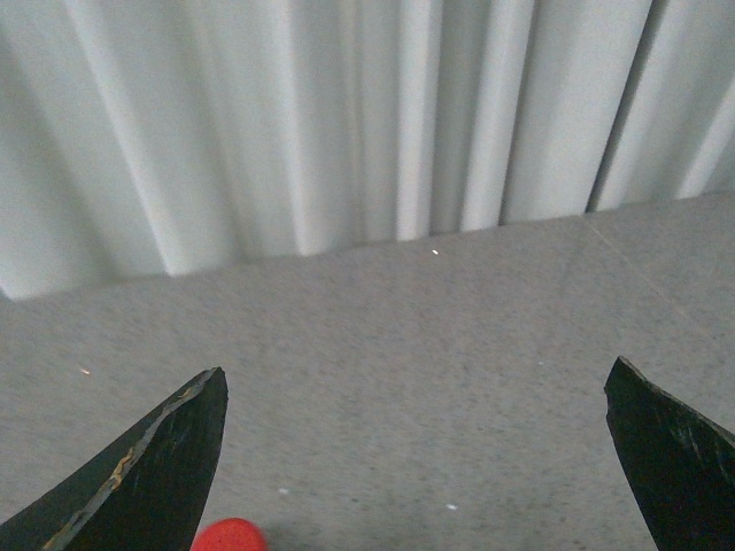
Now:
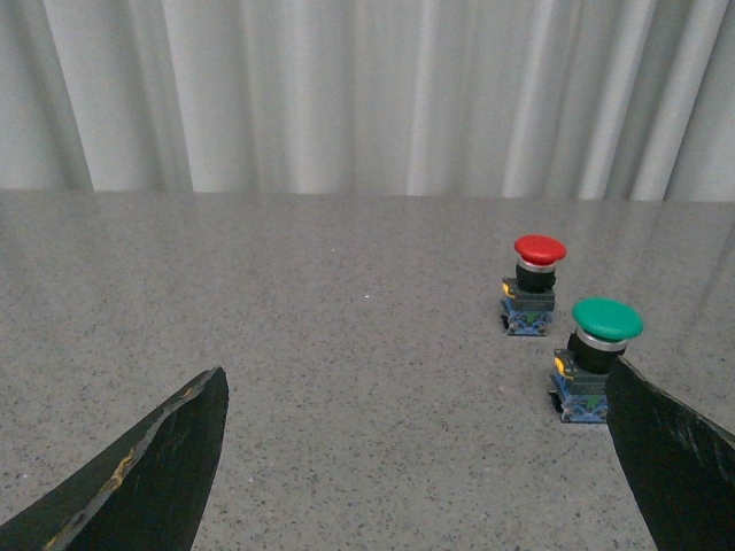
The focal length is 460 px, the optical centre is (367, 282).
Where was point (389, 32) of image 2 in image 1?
[64, 73]
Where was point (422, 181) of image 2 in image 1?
[184, 266]
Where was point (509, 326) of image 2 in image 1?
out of view
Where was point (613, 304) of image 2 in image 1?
out of view
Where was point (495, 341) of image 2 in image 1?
out of view
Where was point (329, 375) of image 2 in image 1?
out of view
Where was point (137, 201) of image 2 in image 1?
out of view
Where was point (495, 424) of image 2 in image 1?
out of view
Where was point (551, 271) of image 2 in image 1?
out of view
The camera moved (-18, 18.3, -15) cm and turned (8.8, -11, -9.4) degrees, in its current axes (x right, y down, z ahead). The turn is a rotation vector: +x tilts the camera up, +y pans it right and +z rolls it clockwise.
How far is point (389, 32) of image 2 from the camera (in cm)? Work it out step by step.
Same point in image 1: (64, 73)
Lens distortion: small
Corrected for the turn = (64, 73) rotated by (-8.8, 11, 9.4) degrees = (216, 135)
Parallax in x = 216 - 389 = -173 px
Pixels from centre = 216 - 367 = -151 px
Depth = (focal length * move right - pixels from centre * move ahead) / parallax = (460 * (-18) - (-151) * (-15)) / (-173) = (-8280 - 2265) / (-173) = -10545 / (-173) = 61.0 cm
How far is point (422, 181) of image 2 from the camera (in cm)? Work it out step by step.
Same point in image 1: (184, 266)
Lens distortion: small
Corrected for the turn = (184, 266) rotated by (-8.8, 11, 9.4) degrees = (279, 315)
Parallax in x = 279 - 422 = -143 px
Pixels from centre = 279 - 367 = -88 px
Depth = (focal length * move right - pixels from centre * move ahead) / parallax = (460 * (-18) - (-88) * (-15)) / (-143) = (-8280 - 1320) / (-143) = -9600 / (-143) = 67.1 cm
